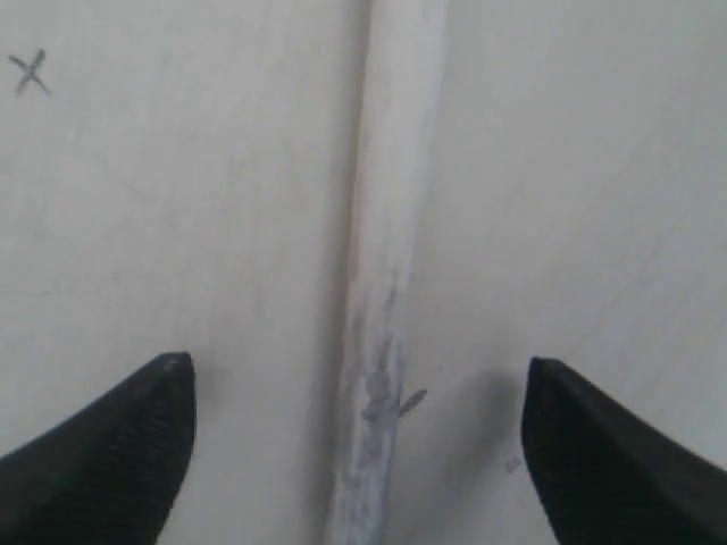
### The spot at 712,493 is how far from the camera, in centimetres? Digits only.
7

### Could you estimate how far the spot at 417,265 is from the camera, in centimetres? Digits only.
12

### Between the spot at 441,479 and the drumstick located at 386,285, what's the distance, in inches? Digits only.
2

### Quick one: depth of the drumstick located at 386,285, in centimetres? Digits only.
11

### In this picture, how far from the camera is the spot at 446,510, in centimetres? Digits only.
14

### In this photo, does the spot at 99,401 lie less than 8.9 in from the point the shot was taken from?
Yes.

